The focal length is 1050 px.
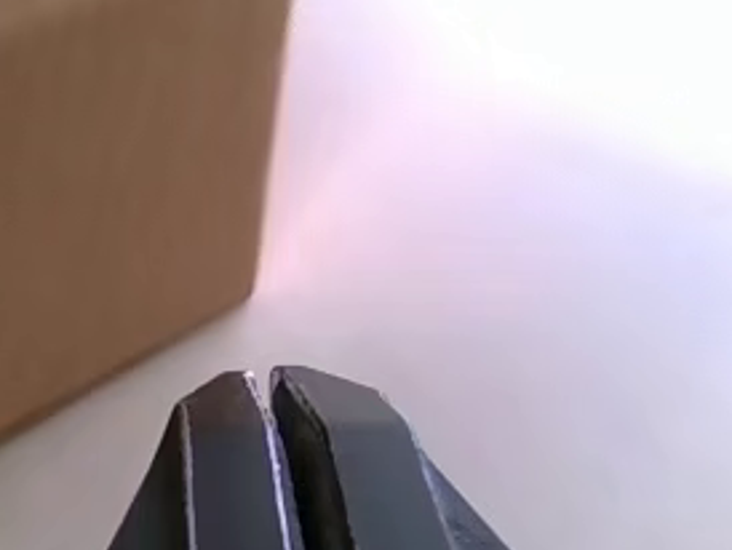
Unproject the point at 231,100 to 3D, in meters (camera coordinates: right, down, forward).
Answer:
(-0.017, -0.022, 0.133)

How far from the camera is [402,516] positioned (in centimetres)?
7.1

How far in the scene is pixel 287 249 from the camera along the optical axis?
16.8 centimetres

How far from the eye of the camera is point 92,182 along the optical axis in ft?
0.407

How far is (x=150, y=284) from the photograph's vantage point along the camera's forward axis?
0.474ft

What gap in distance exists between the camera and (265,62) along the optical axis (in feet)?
0.437

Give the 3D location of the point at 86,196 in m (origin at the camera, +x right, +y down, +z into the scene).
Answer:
(-0.034, -0.010, 0.124)

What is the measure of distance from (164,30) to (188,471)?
2.42 inches

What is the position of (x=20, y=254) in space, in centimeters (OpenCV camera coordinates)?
(-4.1, -0.3, 12.2)

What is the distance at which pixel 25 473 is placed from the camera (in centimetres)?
13.7

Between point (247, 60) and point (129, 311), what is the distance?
1.54 inches

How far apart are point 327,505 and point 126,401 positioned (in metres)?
0.083

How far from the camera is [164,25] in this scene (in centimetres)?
11.7

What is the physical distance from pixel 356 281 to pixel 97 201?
0.165 feet

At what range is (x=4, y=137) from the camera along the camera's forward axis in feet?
0.358

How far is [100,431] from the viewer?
14.4 centimetres
